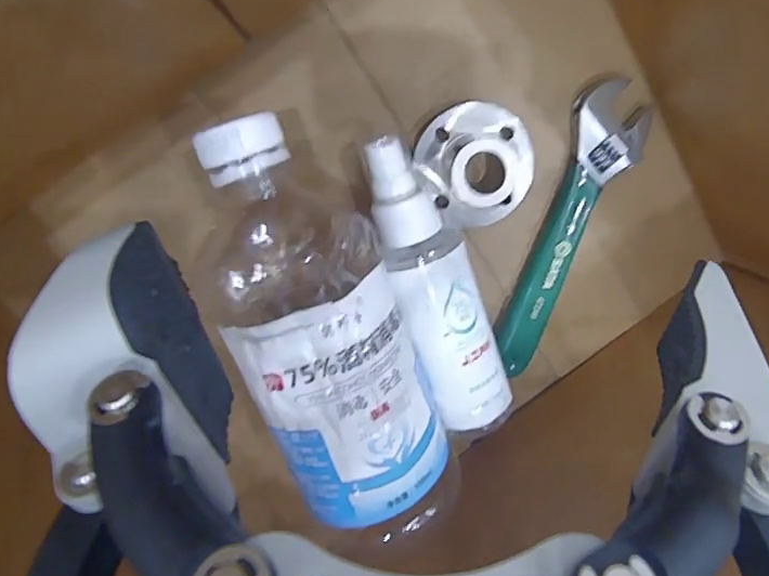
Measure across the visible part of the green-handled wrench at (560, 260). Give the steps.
Physical span ≈ 15.3 cm
Edges: (521, 371), (626, 79)
Apparent span = √((626 - 521)² + (371 - 79)²) = 310 px
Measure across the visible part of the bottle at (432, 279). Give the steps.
Physical span ≈ 14.1 cm
Edges: (387, 136), (482, 433)
Apparent span = √((482 - 387)² + (433 - 136)²) = 312 px
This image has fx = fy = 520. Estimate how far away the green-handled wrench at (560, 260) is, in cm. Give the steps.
Distance = focal length × physical span / apparent span = 520 × 15.3 / 310 = 25.7 cm
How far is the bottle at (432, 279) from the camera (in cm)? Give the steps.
Distance = focal length × physical span / apparent span = 520 × 14.1 / 312 = 23.5 cm
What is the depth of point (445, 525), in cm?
24.5
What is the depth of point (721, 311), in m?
0.107
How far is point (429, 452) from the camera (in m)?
0.214
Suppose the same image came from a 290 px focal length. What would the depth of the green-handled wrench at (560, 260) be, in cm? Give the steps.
Distance = focal length × physical span / apparent span = 290 × 15.3 / 310 = 14.3 cm
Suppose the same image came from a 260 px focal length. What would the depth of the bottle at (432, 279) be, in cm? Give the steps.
Distance = focal length × physical span / apparent span = 260 × 14.1 / 312 = 11.8 cm
